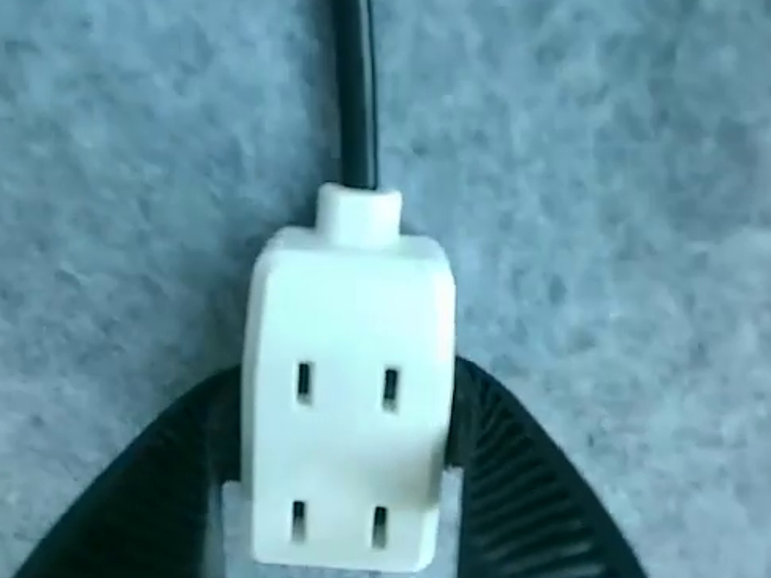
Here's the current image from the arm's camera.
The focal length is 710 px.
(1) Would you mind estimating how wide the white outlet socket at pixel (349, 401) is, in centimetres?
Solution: ~3 centimetres
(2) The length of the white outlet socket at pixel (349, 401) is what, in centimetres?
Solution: ~6 centimetres
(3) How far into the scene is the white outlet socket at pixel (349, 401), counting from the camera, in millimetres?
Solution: ~101 millimetres
